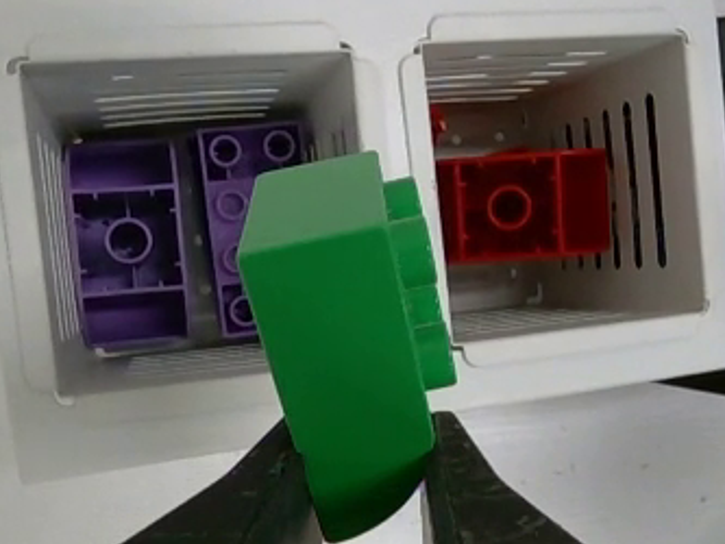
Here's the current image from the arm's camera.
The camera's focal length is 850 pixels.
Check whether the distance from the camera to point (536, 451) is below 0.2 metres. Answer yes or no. No.
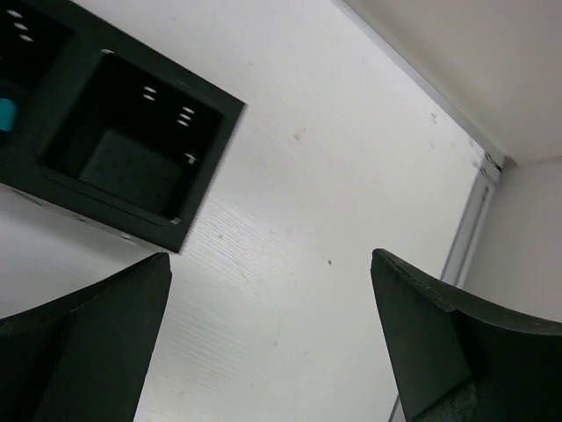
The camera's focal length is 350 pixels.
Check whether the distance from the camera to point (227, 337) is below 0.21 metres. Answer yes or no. No.
